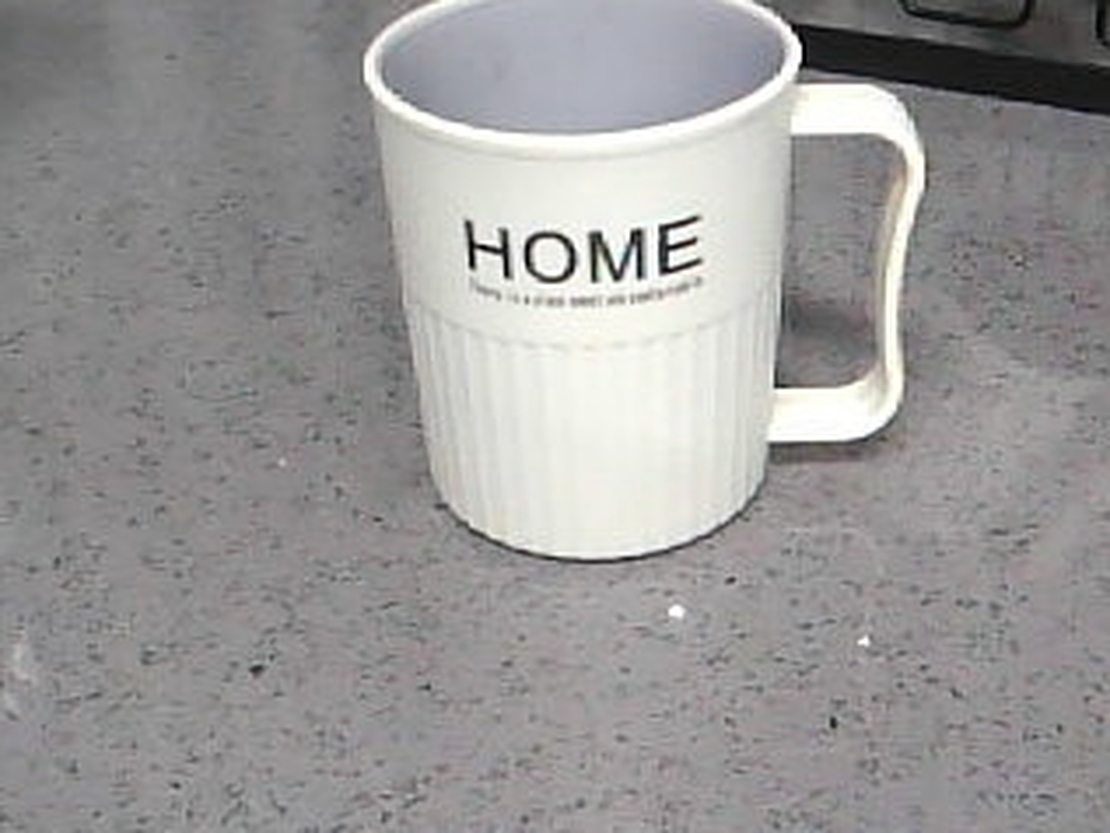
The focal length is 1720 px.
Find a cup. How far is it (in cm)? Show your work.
Position in the image: (653, 299)
Opposite edges: (405, 295), (916, 211)
Apparent size = √((916 - 405)² + (295 - 211)²) = 518 px
Physical size ≈ 10.5 cm
Depth = focal length · physical size / apparent size = 1720 · 10.5 / 518 = 34.9 cm
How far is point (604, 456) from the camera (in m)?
0.348
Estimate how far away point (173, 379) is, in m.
0.430
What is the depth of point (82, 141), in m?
0.543
